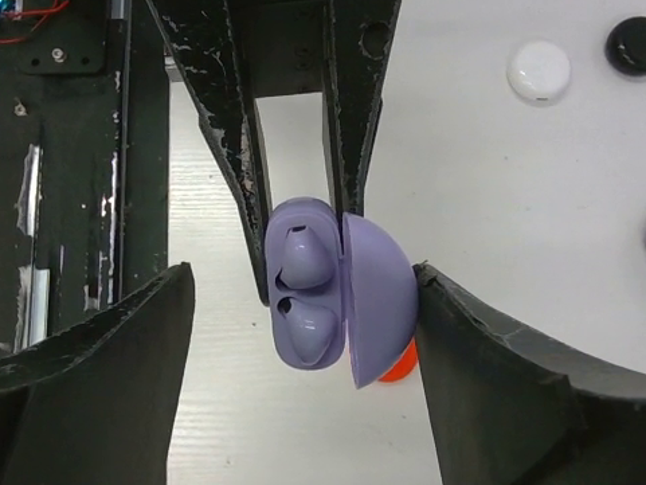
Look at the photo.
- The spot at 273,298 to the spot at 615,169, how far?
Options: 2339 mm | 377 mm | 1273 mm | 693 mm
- 377 mm
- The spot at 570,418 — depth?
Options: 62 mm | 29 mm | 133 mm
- 62 mm
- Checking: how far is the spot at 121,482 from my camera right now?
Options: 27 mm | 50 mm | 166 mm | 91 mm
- 91 mm
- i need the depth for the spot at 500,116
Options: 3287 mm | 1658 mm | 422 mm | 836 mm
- 422 mm
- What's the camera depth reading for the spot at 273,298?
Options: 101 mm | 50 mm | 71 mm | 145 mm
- 145 mm
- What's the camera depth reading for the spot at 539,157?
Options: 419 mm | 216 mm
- 419 mm
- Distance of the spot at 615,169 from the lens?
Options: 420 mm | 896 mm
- 420 mm
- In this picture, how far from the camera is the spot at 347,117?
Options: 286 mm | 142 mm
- 142 mm
